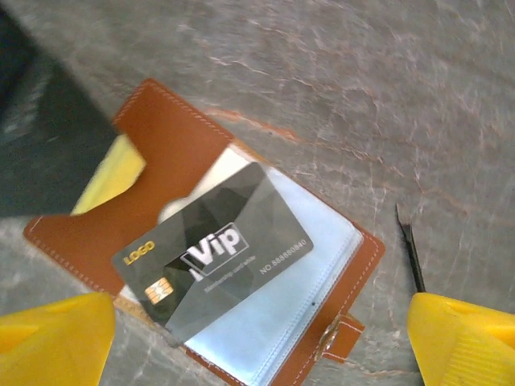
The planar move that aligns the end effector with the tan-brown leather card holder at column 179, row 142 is 4.4 cm left and 2.2 cm up.
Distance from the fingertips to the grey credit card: 7.2 cm.
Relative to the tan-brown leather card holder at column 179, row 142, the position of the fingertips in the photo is lower.
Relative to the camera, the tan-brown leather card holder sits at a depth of 16.9 cm.
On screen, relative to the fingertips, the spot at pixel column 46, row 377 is lower.
